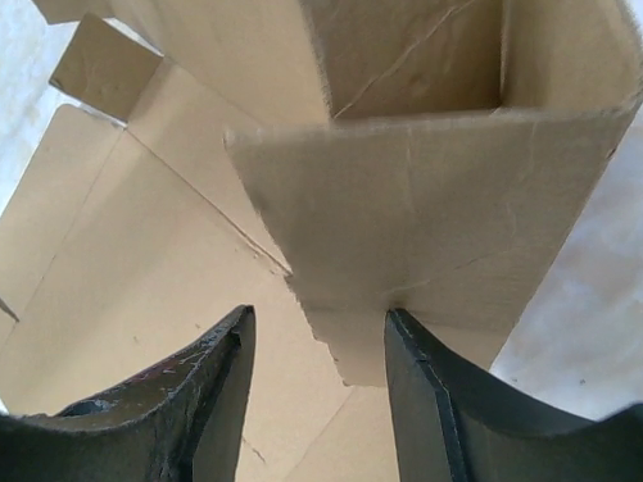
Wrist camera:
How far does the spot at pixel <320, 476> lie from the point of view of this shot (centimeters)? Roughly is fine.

27

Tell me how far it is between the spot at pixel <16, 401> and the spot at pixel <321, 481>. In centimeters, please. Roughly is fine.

27

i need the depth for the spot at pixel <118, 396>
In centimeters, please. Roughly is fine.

8

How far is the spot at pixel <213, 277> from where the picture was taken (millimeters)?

319

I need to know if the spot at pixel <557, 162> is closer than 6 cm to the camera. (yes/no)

no

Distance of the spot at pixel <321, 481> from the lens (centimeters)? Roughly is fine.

27

